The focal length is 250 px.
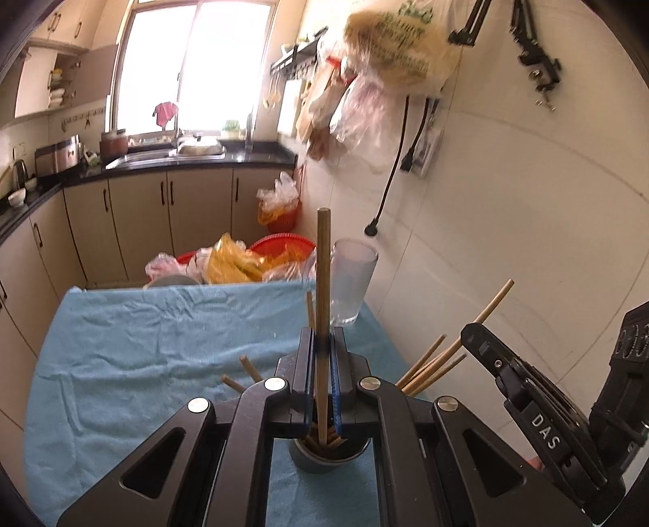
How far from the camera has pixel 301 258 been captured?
0.896m

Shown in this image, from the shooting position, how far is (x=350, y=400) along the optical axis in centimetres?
7.5

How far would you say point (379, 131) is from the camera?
1.742 feet

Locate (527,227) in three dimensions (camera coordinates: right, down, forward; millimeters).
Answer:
(322, -68, 292)

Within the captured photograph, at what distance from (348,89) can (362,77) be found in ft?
0.158

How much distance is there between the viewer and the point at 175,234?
48.98 inches

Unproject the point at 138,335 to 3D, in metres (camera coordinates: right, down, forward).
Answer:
(-0.325, 0.115, 0.341)

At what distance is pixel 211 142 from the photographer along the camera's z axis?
1234 mm

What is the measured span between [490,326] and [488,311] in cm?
28.7

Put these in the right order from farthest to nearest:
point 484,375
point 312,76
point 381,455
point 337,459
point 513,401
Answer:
point 312,76
point 484,375
point 337,459
point 513,401
point 381,455

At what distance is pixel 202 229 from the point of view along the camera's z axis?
1.298 metres

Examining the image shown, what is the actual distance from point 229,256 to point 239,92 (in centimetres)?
140.1

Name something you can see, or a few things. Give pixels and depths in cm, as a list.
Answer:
- grey holder cup [332,463]: 18.9 cm
- single chopstick [323,300]: 11.6 cm
- blue towel [142,345]: 32.8 cm

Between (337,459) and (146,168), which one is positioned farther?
(146,168)

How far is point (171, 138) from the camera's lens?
1339 mm

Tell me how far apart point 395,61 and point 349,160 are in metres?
0.454

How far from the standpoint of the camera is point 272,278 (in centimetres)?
80.0

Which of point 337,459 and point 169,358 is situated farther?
point 169,358
